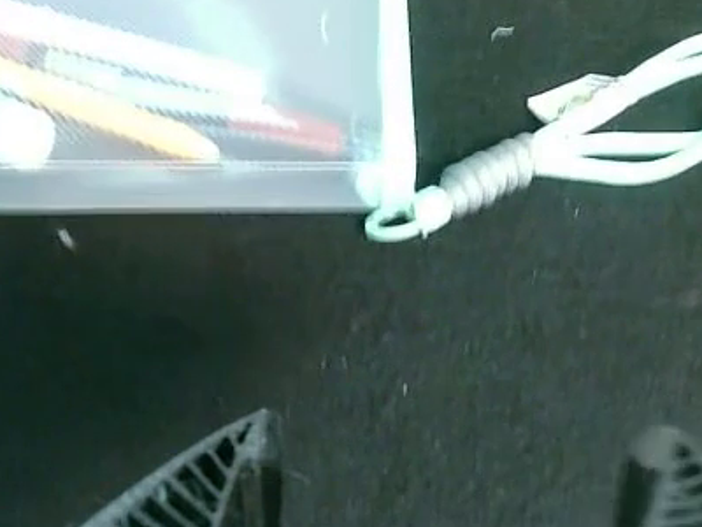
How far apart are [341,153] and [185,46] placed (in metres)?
0.07

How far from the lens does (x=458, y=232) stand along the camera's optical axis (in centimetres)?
27.7

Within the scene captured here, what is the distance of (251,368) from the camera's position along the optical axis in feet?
0.83

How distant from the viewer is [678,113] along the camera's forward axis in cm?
30.0

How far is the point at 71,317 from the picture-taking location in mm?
258

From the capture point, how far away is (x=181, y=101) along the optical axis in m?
0.28

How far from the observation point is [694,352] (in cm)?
26.4

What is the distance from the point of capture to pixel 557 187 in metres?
0.29

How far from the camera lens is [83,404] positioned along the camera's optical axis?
0.25 meters

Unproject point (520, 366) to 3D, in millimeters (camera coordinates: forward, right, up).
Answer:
(258, 54, -33)

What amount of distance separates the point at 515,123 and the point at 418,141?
36 mm

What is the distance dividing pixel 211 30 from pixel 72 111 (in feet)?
0.19

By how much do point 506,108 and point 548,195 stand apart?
0.04 m

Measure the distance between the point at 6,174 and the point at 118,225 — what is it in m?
0.04

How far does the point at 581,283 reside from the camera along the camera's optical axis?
0.890 feet

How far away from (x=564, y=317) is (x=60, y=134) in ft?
0.60

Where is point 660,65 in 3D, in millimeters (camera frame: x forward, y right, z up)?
(298, 111, 71)

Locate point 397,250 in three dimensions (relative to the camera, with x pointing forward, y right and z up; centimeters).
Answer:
(27.3, 1.6, 0.4)
